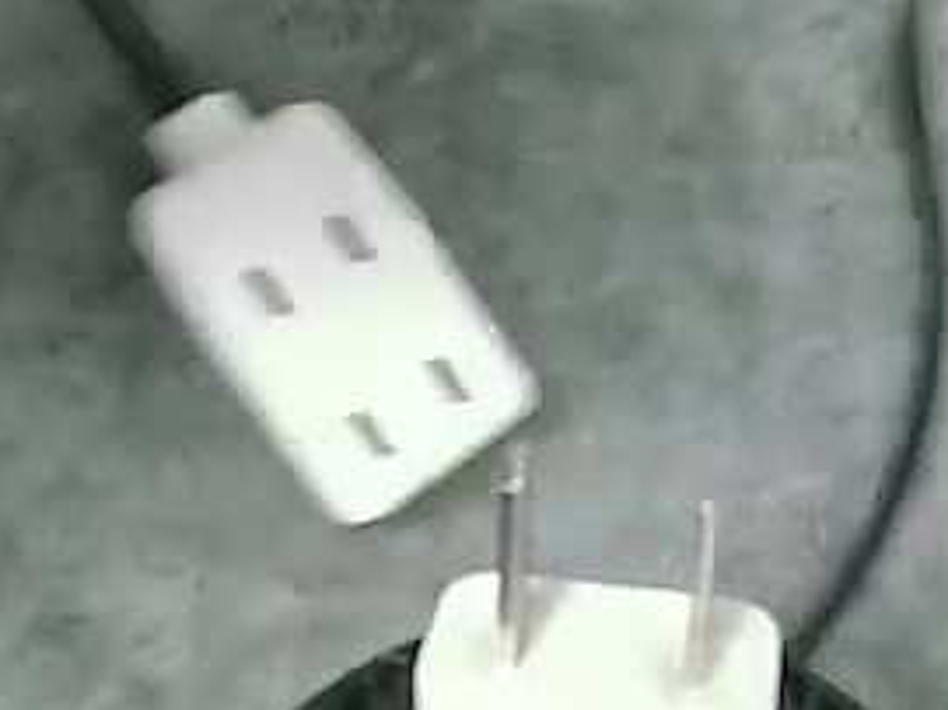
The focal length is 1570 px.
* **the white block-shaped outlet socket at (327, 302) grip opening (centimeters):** 3.2
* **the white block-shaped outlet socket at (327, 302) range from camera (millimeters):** 199
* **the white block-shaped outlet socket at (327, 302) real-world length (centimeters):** 5.8
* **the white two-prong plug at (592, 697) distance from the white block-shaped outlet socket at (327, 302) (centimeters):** 9.4
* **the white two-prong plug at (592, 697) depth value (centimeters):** 12.3
